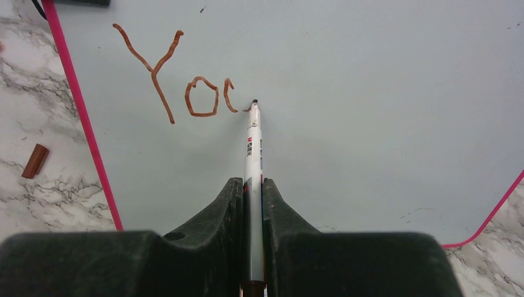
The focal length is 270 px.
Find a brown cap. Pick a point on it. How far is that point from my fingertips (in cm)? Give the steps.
Where the fingertips would meet: pixel (254, 184), depth ≈ 14.9 cm
Brown cap: pixel (35, 161), depth ≈ 31.6 cm
Ahead = object depth − fingertip depth = 31.6 − 14.9 = 16.7 cm
Right of the fingertips ≈ -26.7 cm
Down from the fingertips ≈ -0.6 cm
Distance = √(ahead² + right² + down²) = √(16.7² + (-26.7)² + (-0.6)²) = 31.5 cm
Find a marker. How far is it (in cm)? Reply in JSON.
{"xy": [254, 148], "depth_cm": 16.0}
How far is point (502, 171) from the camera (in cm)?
27.6
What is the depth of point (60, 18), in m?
0.155
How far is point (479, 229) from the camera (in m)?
0.330
